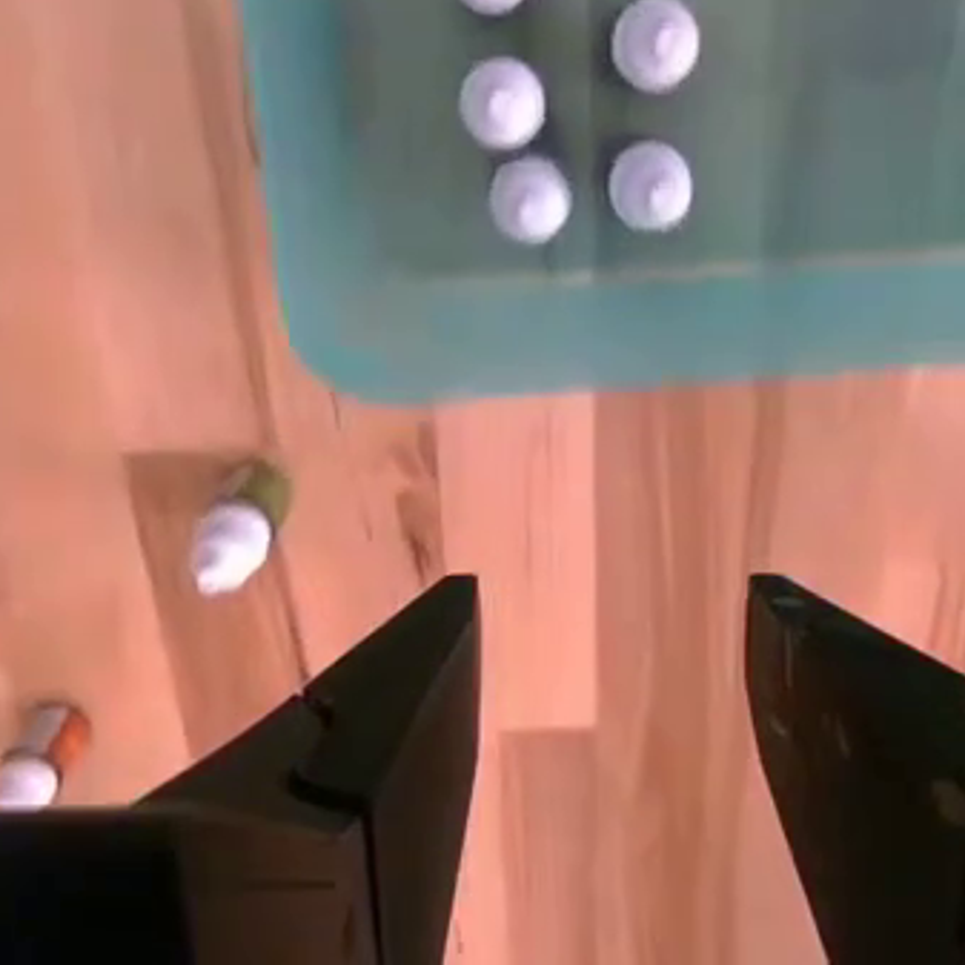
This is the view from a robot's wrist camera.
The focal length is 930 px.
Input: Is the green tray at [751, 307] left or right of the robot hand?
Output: right
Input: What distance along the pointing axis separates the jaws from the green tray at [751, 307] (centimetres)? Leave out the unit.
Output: 15.1
